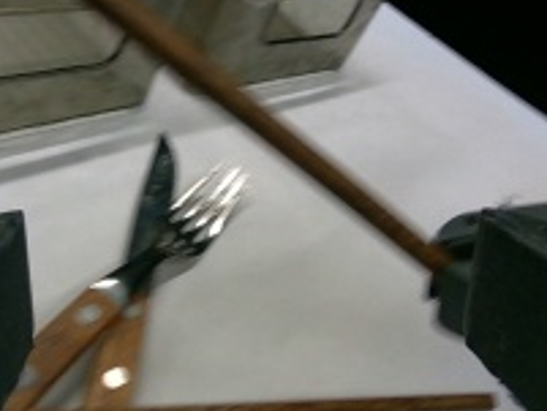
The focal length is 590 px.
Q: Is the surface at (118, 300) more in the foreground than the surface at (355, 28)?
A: yes
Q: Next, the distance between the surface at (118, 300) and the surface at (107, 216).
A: 6.0 cm
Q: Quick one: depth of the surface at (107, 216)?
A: 23.7 cm
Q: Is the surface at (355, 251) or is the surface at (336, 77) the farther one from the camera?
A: the surface at (336, 77)
